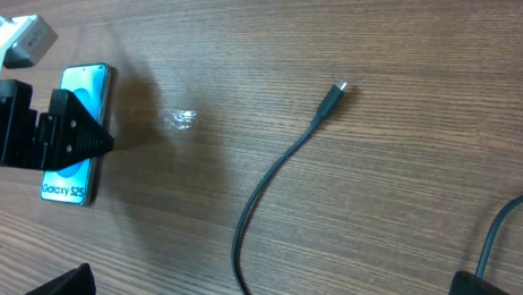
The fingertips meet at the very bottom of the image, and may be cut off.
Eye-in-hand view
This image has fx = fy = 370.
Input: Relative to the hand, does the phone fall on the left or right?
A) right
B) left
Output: B
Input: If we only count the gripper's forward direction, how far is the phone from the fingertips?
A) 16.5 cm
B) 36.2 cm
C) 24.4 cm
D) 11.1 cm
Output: C
